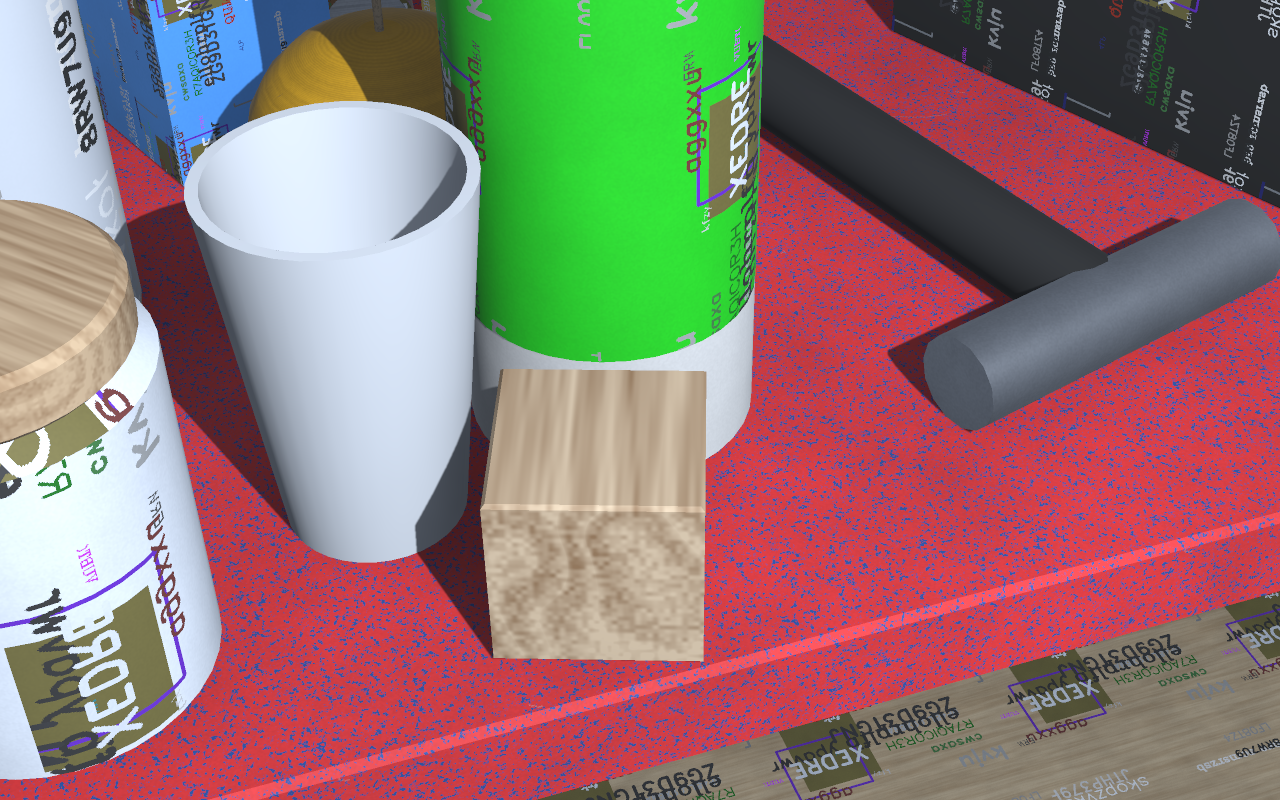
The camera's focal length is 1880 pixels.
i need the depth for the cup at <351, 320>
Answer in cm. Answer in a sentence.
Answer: The depth of the cup at <351, 320> is 40.4 centimetres.
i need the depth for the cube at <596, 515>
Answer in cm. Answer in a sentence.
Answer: The depth of the cube at <596, 515> is 40.4 centimetres.
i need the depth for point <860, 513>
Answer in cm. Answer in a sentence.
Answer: The depth of point <860, 513> is 47.2 centimetres.
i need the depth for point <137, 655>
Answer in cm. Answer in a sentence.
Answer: The depth of point <137, 655> is 39.6 centimetres.
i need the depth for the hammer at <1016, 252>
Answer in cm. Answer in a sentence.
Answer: The depth of the hammer at <1016, 252> is 52.3 centimetres.
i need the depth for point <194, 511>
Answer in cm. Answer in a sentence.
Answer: The depth of point <194, 511> is 41.0 centimetres.
